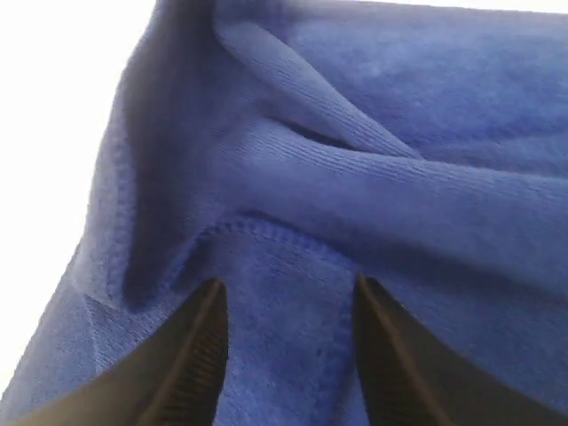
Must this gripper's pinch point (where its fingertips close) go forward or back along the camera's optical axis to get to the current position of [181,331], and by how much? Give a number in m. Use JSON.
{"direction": "back", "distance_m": 0.024}

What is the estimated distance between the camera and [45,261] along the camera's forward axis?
9.40 inches

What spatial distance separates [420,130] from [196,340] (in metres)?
0.117

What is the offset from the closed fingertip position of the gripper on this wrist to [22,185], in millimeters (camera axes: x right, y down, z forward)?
(-160, -36, 149)

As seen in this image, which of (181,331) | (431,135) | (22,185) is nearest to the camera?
(181,331)

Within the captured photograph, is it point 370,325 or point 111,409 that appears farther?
point 370,325

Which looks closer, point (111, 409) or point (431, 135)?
point (111, 409)

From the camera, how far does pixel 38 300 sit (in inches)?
9.03

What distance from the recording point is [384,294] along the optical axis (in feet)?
0.342

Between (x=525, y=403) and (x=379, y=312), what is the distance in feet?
0.140

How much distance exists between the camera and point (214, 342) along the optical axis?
11.0 centimetres

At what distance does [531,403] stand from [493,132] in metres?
0.118

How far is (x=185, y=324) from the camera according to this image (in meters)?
0.098

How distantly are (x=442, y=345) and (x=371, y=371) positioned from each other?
0.118ft

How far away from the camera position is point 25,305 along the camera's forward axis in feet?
0.762

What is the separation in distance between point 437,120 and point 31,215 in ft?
0.747

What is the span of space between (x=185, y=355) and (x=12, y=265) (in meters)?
0.204

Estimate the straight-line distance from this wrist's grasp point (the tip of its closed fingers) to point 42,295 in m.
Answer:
0.170

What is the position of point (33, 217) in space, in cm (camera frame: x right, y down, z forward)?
(-14.4, 1.4, 25.6)

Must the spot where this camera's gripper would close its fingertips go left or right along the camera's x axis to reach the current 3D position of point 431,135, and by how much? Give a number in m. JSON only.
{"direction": "right", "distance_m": 0.056}

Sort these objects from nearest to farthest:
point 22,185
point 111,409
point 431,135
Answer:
1. point 111,409
2. point 431,135
3. point 22,185

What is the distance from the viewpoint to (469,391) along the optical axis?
0.069 m

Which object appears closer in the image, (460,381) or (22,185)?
(460,381)

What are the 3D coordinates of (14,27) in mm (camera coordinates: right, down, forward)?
(-196, -121, 322)

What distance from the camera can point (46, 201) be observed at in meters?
0.256

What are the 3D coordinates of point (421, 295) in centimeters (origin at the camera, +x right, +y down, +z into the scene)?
(4.8, 3.5, 15.2)

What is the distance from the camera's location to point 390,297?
102 millimetres
